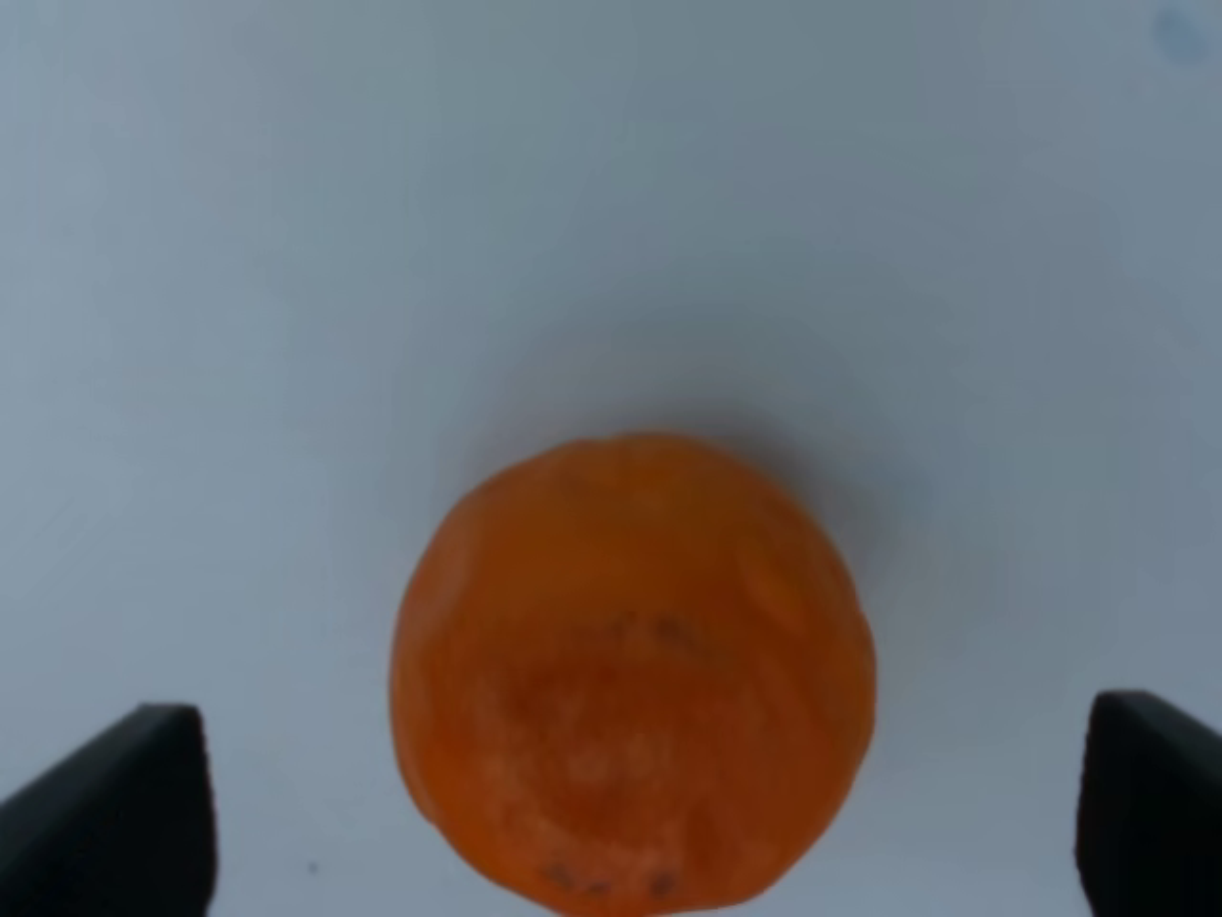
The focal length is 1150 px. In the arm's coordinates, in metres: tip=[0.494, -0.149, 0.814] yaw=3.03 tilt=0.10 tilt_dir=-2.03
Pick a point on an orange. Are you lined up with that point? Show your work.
Orange: pixel (634, 671)
Where the gripper would land: (629, 603)
Error right in the image ≈ 0.000 m
Error up in the image ≈ -0.008 m
Image right, in the arm's axes = (cos(yaw), sin(yaw)) = (cos(3.03), sin(3.03)) = (-0.994, 0.111)
Image up, in the arm's axes = (-sin(yaw), cos(yaw)) = (-0.111, -0.994)
Move = error right * image right + error up * image up = 0.000 * (-0.994, 0.111) + (-0.008) * (-0.111, -0.994) = (0.001, 0.008) m
Goal = tip + move = (0.494, -0.149) + (0.001, 0.008) = (0.495, -0.141) m
Distance to move = sqrt(0.001^2 + 0.008^2) = 0.008 m
Lined up (within 0.02 m)? 0.008 < 0.02, so yes
